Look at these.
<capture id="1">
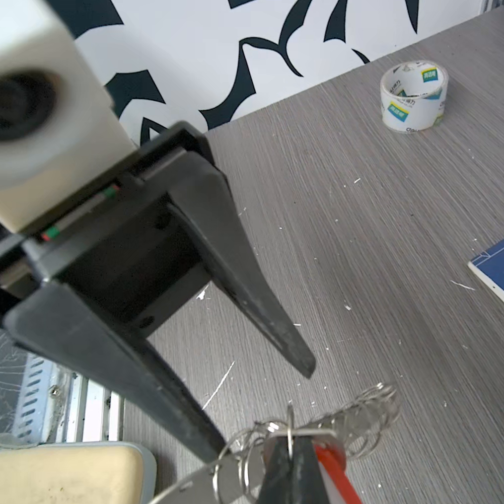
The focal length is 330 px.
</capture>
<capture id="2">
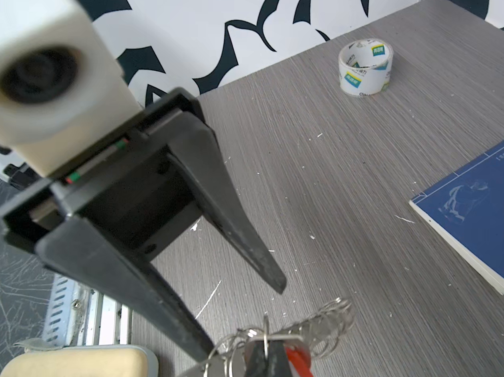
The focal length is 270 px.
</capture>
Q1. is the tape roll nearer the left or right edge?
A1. Right

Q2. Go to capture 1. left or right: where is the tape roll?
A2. Right

